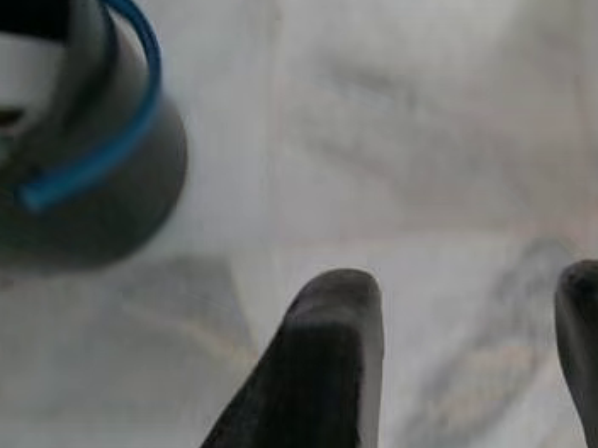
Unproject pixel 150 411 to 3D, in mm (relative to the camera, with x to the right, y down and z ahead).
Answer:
(-143, 182, 681)

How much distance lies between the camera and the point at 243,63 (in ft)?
2.439

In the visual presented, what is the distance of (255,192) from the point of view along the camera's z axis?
0.709m

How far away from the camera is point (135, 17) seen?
0.537m

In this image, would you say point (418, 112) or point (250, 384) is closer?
point (250, 384)

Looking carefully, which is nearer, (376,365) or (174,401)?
(376,365)

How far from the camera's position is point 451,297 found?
650 mm

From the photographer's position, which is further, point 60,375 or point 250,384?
point 60,375

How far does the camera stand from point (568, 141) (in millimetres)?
666

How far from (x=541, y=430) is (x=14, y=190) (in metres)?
0.479

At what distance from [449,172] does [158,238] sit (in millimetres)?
299

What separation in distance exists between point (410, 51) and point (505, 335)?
307 millimetres

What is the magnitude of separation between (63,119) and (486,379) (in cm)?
42.5

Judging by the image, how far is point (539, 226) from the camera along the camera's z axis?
25.67 inches

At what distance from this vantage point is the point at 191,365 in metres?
0.683

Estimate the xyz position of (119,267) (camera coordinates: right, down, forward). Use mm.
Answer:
(-178, 44, 717)

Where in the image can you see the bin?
(107, 182)

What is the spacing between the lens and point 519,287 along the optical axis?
641 millimetres
